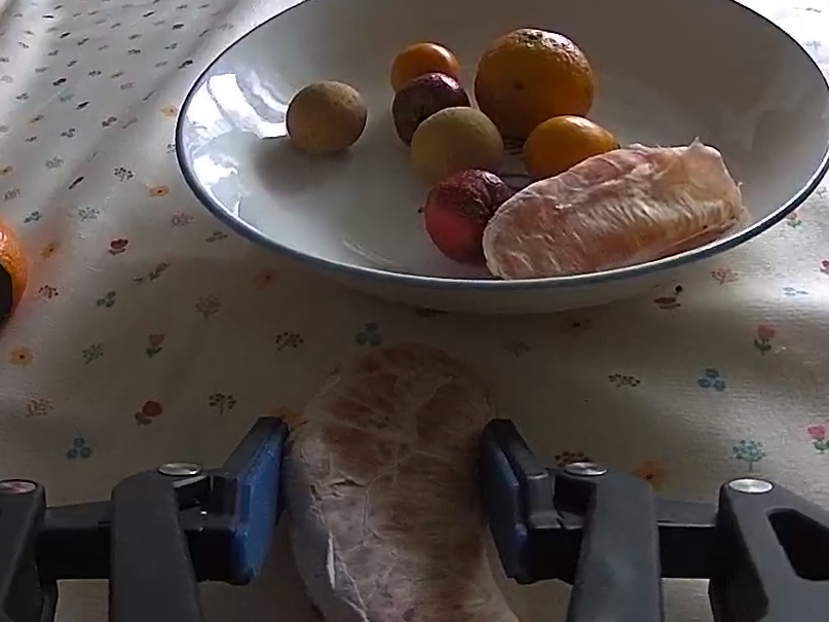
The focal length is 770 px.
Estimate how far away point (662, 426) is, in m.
0.168
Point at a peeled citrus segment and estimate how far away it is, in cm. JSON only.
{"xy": [637, 203], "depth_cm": 19.2}
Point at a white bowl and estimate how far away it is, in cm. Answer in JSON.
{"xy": [683, 64], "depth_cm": 26.1}
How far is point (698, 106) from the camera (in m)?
0.250
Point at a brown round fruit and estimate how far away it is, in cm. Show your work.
Pixel: (329, 110)
Edges: (286, 118), (366, 118)
Span in the image = 366 - 286 = 80 px
Real span ≈ 2.7 cm
Depth = focal length * real span / span in the image = 770 * 2.7 / 80 = 26.0 cm
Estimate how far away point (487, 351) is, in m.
0.193
